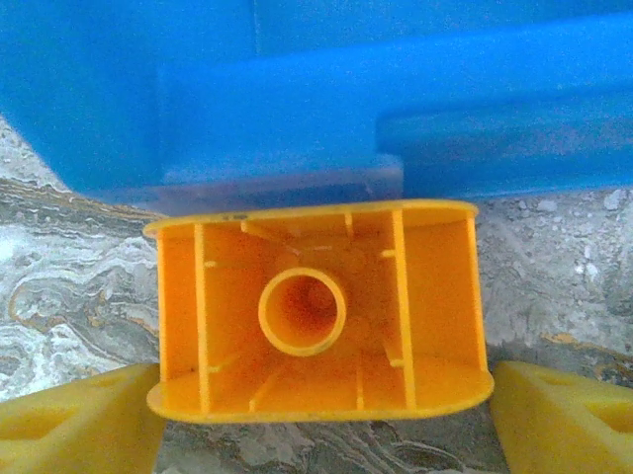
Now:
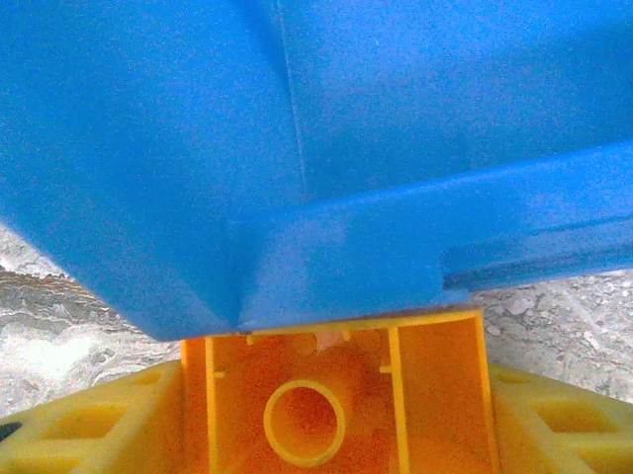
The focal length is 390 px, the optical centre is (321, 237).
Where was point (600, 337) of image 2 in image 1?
[528, 267]
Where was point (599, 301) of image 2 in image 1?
[531, 234]
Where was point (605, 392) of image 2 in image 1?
[526, 318]
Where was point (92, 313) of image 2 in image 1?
[19, 214]
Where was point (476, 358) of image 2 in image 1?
moved
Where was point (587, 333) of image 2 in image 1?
[516, 263]
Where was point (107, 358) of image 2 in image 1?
[32, 262]
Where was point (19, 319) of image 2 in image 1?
out of view
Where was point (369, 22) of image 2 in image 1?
out of view
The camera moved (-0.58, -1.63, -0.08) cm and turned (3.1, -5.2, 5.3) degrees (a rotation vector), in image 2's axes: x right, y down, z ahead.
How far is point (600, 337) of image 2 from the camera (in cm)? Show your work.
Match in image 1: (528, 267)
Lens distortion: small
Without the rotation = (528, 267) rotated by (-3.1, 5.2, -5.3) degrees = (580, 268)
Shift in y = 268 − 337 = -69 px
Pixels from centre = 268 − 237 = 31 px
Depth = (focal length × move down − pixels from centre × move ahead) / shift = (390 × (-1.63) − 31 × (-0.08)) / (-69) = (-635.7 − (-2.48)) / (-69) = -633.22 / (-69) = 9.2 cm
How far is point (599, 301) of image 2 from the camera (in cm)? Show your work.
Match in image 1: (531, 234)
Lens distortion: small
Without the rotation = (531, 234) rotated by (-3.1, 5.2, -5.3) degrees = (579, 233)
Shift in y = 233 − 301 = -68 px
Pixels from centre = 233 − 237 = -4 px
Depth = (focal length × move down − pixels from centre × move ahead) / shift = (390 × (-1.63) − (-4) × (-0.08)) / (-68) = (-635.7 − 0.32) / (-68) = -636.02 / (-68) = 9.4 cm
